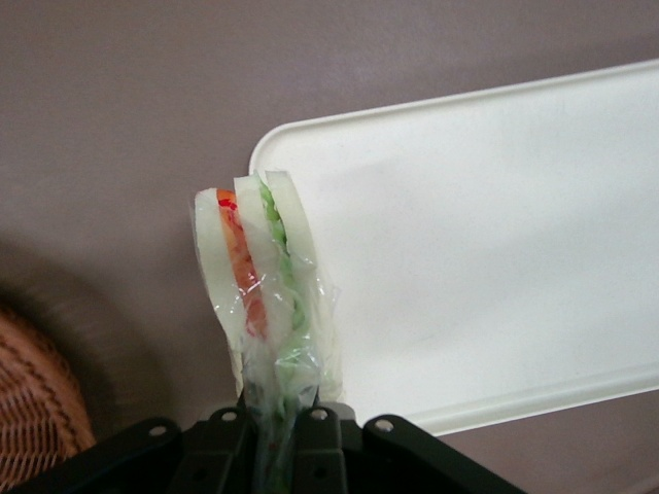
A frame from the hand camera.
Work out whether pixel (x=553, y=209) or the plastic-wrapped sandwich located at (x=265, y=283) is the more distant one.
pixel (x=553, y=209)
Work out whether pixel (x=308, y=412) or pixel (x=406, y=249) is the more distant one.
pixel (x=406, y=249)
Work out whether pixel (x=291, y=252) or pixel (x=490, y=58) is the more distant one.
pixel (x=490, y=58)
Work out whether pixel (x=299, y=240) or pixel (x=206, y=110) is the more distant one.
pixel (x=206, y=110)
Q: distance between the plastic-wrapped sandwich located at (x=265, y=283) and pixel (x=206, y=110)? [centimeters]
about 18.6 centimetres
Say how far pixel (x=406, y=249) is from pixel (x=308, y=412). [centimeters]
about 20.3 centimetres
